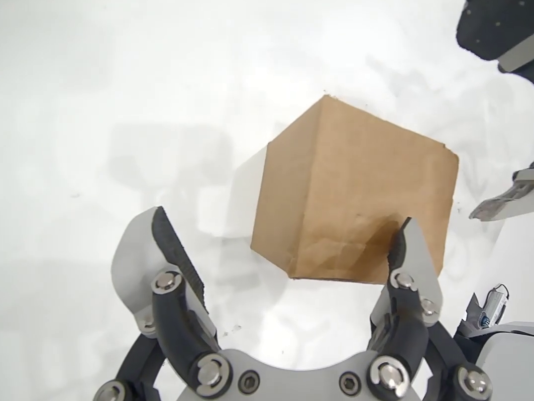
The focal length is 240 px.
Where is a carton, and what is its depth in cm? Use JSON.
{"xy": [355, 197], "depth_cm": 10.9}
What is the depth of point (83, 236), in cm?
13.3
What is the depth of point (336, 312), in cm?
20.6
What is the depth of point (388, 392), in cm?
5.3
